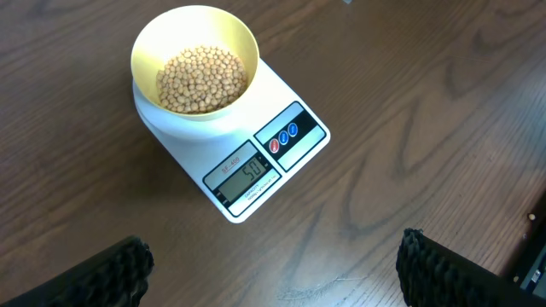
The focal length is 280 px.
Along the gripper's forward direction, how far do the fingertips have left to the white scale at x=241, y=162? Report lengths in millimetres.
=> 196 millimetres more.
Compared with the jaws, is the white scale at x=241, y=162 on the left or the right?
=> Left!
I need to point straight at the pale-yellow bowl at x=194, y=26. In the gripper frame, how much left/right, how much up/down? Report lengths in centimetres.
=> It's 8.6 centimetres left and 6.6 centimetres up.
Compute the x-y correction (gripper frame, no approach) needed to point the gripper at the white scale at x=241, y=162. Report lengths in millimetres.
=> Move the gripper 36 millimetres left and 68 millimetres down.
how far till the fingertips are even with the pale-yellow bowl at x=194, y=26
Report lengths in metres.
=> Approx. 0.249 metres.
